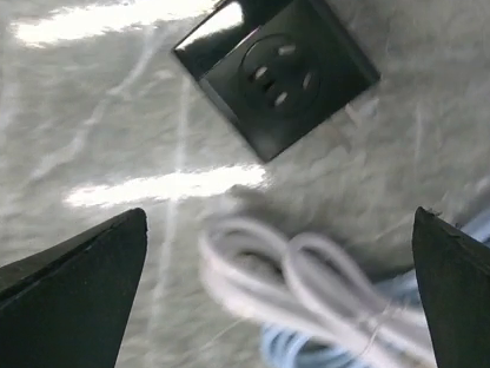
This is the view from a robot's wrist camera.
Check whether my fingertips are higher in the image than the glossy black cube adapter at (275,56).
no
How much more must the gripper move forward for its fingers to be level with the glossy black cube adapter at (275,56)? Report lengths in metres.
0.060
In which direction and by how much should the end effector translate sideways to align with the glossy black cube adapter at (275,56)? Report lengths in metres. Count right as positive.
-0.002
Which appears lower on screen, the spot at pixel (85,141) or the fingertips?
the fingertips
